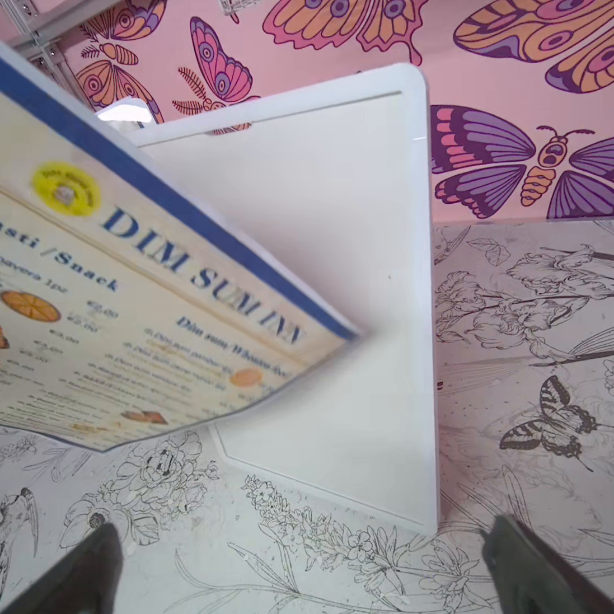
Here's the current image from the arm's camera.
The sideways correction needed to align the end effector with the menu near 60,306 is 11.3 cm to the left.
The up/down offset of the menu near 60,306 from the tool axis, in the gripper's own frame, is 2.0 cm up.
The approach-axis offset between the TCP and the menu near 60,306 is 9.5 cm.
